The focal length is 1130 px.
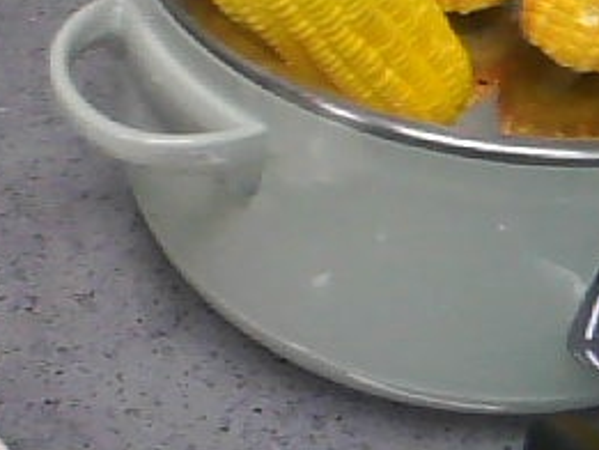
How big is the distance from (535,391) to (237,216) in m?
0.100

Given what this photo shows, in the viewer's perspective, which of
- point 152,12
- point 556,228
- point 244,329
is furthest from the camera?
point 244,329

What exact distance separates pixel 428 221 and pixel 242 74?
2.39 inches

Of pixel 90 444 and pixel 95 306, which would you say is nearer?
pixel 90 444

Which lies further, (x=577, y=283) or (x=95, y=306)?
(x=95, y=306)

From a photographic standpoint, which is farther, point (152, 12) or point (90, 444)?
point (90, 444)

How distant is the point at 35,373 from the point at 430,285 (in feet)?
0.491

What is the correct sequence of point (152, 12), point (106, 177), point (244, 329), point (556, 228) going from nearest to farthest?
1. point (556, 228)
2. point (152, 12)
3. point (244, 329)
4. point (106, 177)

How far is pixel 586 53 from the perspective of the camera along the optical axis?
1.271 feet

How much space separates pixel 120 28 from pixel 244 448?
0.468 ft

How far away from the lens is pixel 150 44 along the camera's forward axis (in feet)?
1.044

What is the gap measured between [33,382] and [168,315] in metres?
0.054

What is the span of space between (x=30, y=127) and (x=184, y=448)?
0.164 m

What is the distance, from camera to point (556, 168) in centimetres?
28.1

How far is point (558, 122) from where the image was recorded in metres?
0.399

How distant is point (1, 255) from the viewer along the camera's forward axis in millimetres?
418

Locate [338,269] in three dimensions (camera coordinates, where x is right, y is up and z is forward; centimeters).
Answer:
(1.1, -1.3, 32.0)

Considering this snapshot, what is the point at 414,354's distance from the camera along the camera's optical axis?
1.097 feet

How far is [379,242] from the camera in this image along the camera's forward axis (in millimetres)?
307

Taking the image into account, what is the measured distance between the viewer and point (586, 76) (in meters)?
0.407

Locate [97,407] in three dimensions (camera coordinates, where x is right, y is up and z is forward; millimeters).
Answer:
(-68, -62, 380)

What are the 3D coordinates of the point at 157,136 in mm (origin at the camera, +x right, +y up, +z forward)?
(-36, 23, 292)

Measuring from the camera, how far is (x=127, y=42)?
0.327 meters
